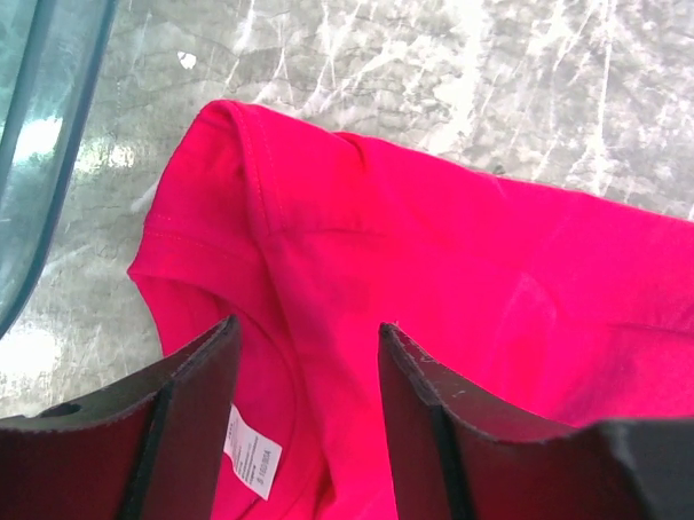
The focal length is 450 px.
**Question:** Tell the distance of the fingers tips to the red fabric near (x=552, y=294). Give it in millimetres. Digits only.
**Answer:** 202

